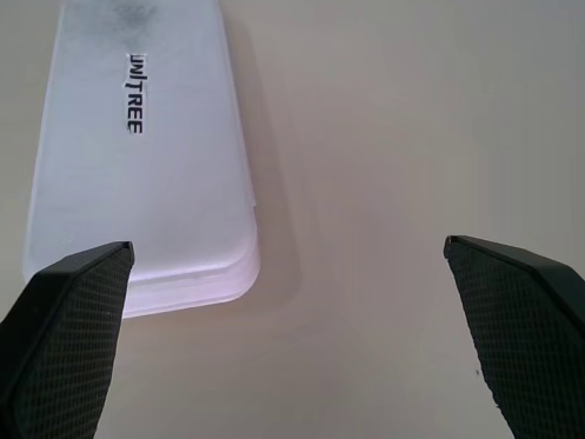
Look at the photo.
Farther one, the surface at 317,218 or the surface at 467,253? the surface at 317,218
Now determine: the surface at 107,73 or the surface at 526,326, which is farther from the camera? the surface at 107,73
Depth estimate for the surface at 225,42, please. [cm] No need to be exact. around 19 cm
What distance is the surface at 550,324 from the camera at, in cm? No need to be exact. around 7 cm
What depth does the camera see the surface at 45,307 at, in cm? No need to be exact. around 6 cm
In the actual world, the surface at 467,253 is how far from the surface at 225,42, in cm? No need to be exact. around 14 cm
Please give distance of the surface at 107,73 from the surface at 317,218. [cm] No need to be exact. around 10 cm
